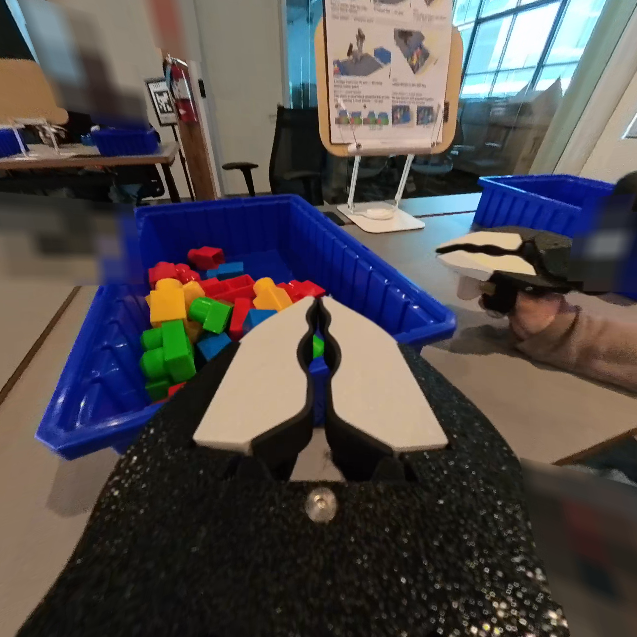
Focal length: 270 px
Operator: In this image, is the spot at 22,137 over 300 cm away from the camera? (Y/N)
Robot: N
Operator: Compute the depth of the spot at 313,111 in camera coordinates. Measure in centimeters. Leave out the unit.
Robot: 154.5
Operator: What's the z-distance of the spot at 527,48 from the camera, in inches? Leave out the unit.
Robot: 137.8
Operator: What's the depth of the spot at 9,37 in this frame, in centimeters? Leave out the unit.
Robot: 114.0
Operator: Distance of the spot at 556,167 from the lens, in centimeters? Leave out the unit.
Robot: 344.1
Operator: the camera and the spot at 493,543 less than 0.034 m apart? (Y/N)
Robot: N
